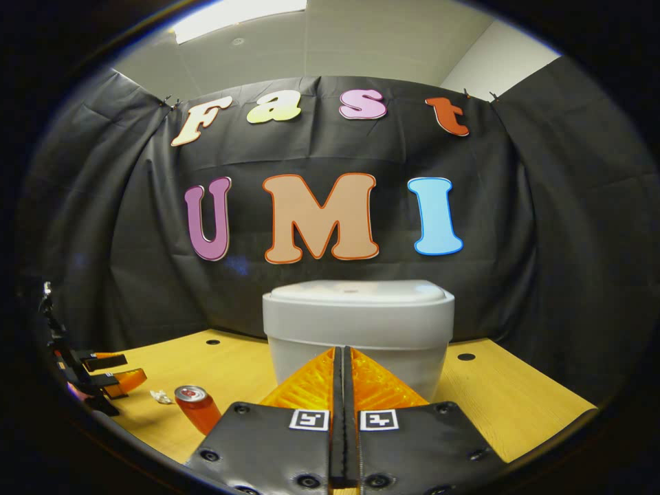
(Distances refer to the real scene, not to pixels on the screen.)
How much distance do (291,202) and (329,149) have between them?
24.3 cm

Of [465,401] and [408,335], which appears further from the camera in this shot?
[465,401]

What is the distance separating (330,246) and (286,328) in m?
0.49

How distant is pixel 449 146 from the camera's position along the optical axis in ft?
2.22

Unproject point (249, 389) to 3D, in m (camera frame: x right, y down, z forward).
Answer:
(-0.201, 0.380, 0.393)

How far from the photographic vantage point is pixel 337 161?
0.66 m

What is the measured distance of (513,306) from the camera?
566 millimetres

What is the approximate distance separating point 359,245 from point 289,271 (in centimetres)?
24.0

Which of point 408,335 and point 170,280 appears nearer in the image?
point 408,335

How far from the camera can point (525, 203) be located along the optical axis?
580mm

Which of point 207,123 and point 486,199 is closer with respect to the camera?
point 486,199

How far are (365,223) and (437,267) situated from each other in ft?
0.93

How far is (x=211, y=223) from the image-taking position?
0.68 m

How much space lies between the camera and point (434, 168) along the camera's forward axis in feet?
2.20

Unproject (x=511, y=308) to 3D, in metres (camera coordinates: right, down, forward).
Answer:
(0.662, 0.248, 0.567)

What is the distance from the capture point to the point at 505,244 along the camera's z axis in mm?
582

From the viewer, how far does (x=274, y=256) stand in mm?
675
